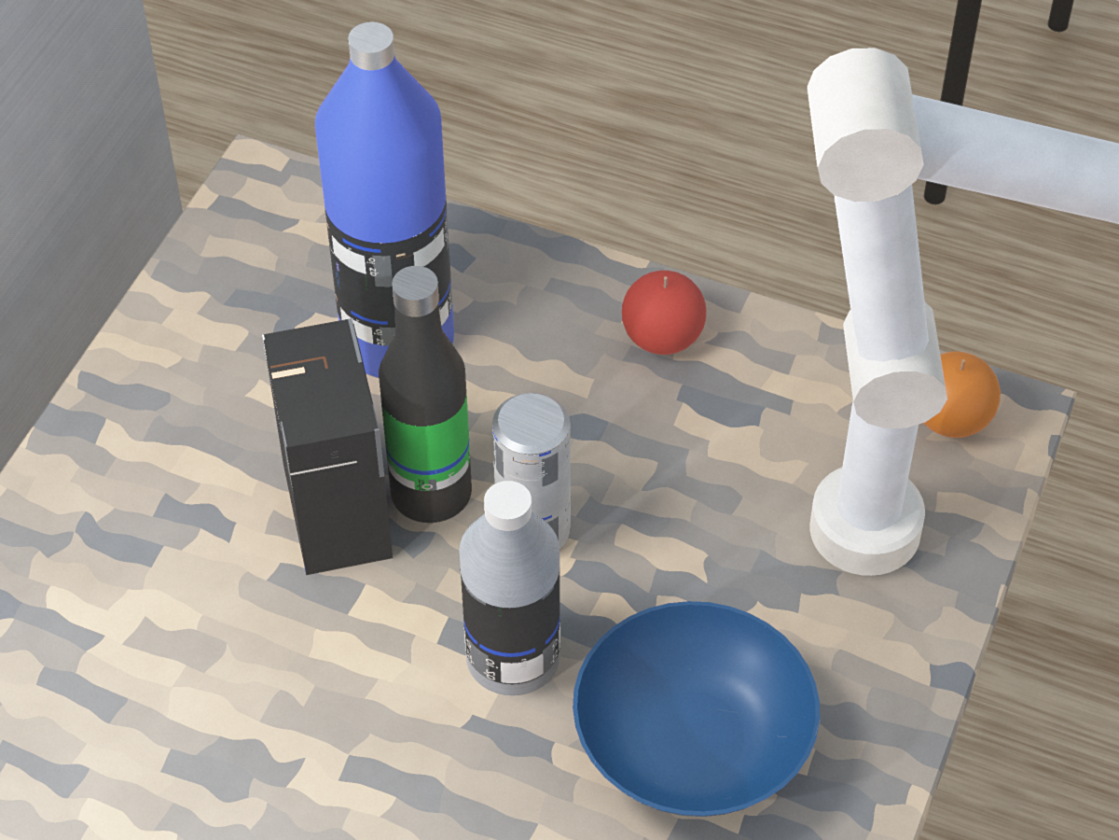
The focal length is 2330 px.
Under 4 metres from the camera, the can near (536, 455)? Reply YES or NO. YES
Who's closer to the camera, point (793, 557) or point (906, 287)? Tell me briefly. Comparing point (793, 557) and point (906, 287), the smaller distance from the camera belongs to point (906, 287).
How far is point (684, 279) from me, looking through this camera? Roughly is fine. Tell me briefly. Relative to the camera, point (684, 279) sits at a depth of 1.8 metres.
Find the depth of the bowl near (696, 708). Roughly is fine. Tell me briefly. The distance from the camera to the bowl near (696, 708) is 1.6 metres.
Based on this photo, what's the distance between point (100, 698) and the bowl near (696, 708)? Roughly is fine. Tell me briefly. Taking depth into account, point (100, 698) and the bowl near (696, 708) are 0.4 metres apart.
Compute the depth of point (100, 698) in camera coordinates. Roughly is fine. Tell me briefly. The distance from the camera to point (100, 698) is 1.6 metres.
the depth at the bottle near (511, 594)? Roughly is fine. Tell me briefly. The depth of the bottle near (511, 594) is 1.5 metres.
What's the distance from my viewpoint to point (656, 608)? Roughly is fine. Tell me briefly. From the lens, point (656, 608) is about 1.6 metres away.
